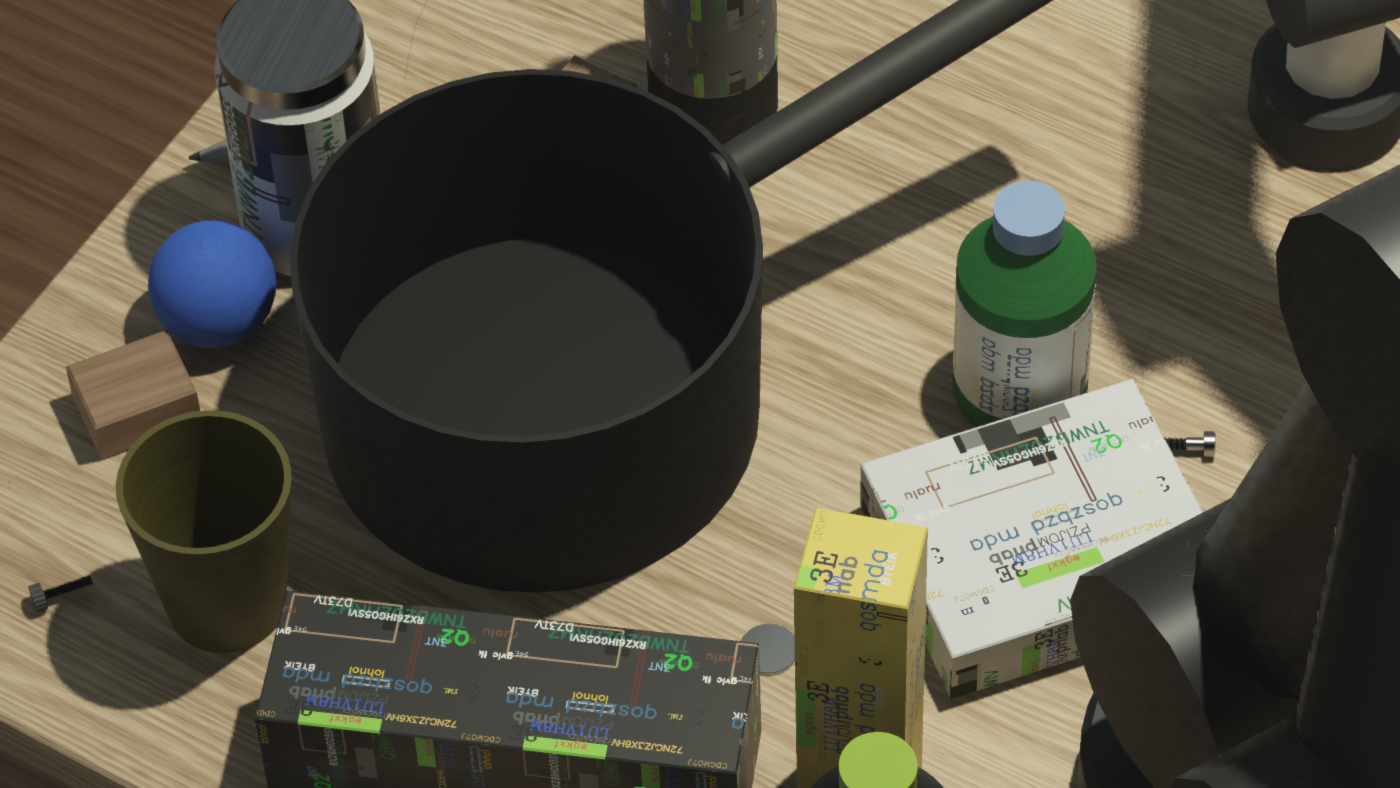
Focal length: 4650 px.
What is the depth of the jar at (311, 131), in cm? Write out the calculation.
Real span ≈ 6.2 cm
Endpoints: (226, 142), (364, 125)
Apparent span = √((364 − 226)² + (142 − 125)²) = 139 px
Distance = focal length × real span / apparent span = 4650 × 6.2 / 139 = 207.4 cm
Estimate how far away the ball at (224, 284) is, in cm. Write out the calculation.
Real span ≈ 5.6 cm
Endpoints: (148, 284), (275, 284)
Apparent span = 275 − 148 = 127 px
Distance = focal length × real span / apparent span = 4650 × 5.6 / 127 = 205.0 cm
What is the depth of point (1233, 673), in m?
1.773
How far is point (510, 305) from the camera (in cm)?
208.8
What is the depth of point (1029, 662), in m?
1.962
